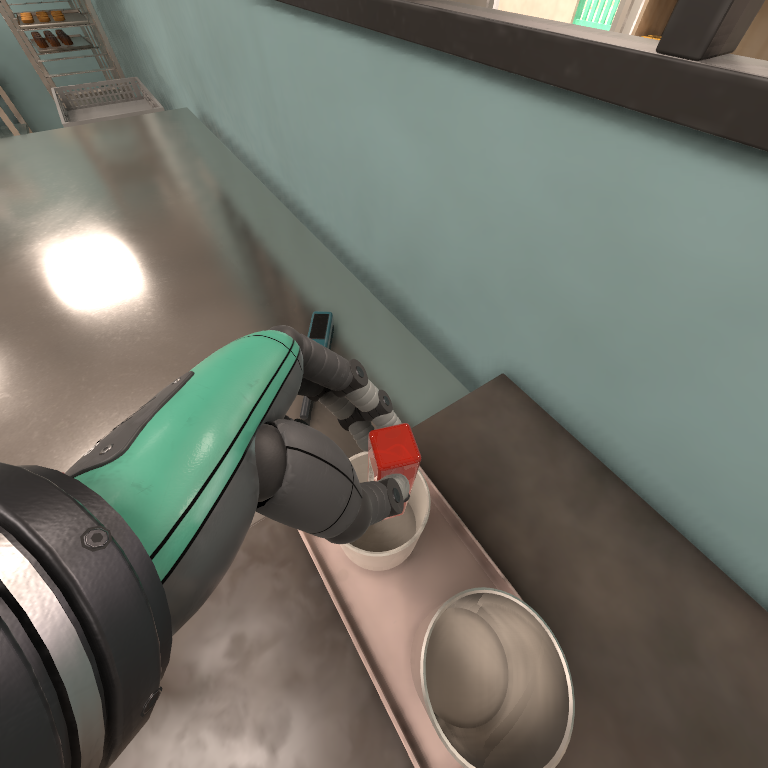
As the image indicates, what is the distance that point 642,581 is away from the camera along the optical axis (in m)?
0.33

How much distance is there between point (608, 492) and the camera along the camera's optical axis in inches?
14.95

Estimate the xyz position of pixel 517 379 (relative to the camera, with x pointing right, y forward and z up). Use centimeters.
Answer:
(18.1, 46.4, 0.6)

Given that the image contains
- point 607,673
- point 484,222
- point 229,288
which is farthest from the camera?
point 229,288

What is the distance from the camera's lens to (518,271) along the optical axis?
1.255 feet

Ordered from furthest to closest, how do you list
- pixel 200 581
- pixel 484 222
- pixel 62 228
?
pixel 62 228, pixel 484 222, pixel 200 581

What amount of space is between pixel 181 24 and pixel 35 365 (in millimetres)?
1120

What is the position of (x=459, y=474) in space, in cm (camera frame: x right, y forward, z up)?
(8.6, 39.1, -10.3)

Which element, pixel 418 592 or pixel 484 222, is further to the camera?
pixel 484 222

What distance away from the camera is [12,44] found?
255.1cm

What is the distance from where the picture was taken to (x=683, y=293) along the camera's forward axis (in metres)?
0.26

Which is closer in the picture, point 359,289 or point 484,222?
point 484,222

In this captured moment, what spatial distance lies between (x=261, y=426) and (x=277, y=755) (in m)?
0.32

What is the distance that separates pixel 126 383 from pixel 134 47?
8.134ft

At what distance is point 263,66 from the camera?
681mm

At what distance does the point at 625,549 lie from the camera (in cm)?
34.5

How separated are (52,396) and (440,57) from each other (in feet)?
2.20

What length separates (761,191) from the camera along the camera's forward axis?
0.21m

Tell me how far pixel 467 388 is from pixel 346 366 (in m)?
0.45

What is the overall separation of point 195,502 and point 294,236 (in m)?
0.80

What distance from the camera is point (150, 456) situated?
0.241 ft

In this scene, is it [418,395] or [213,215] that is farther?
[213,215]

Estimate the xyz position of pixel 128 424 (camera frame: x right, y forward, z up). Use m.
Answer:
(-0.063, 0.085, -0.010)
